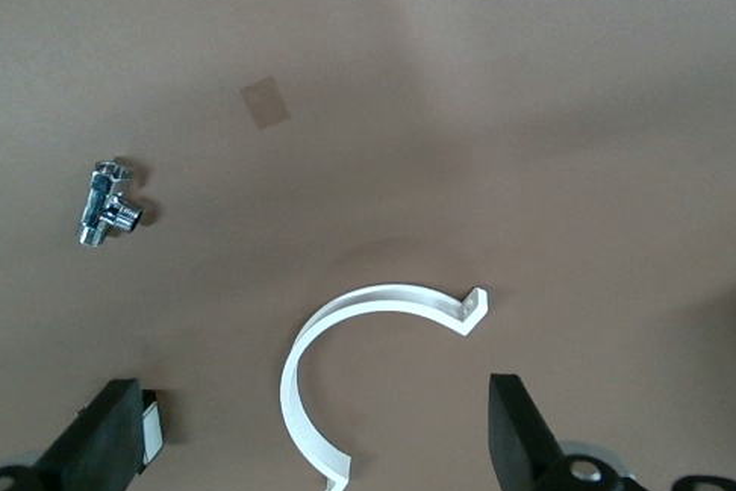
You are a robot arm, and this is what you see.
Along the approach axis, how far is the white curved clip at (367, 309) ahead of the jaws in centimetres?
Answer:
22.9 centimeters
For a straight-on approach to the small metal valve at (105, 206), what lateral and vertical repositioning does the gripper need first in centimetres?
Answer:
left 16.2 centimeters; up 1.3 centimeters
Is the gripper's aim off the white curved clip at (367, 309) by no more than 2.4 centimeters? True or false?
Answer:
false
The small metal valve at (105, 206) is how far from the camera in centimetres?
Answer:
40.0 centimeters
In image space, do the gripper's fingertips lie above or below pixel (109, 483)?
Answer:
above
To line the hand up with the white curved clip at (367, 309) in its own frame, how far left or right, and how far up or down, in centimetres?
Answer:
right 1.7 centimeters; down 5.6 centimeters
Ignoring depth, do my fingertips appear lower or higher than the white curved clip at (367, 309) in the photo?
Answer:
lower
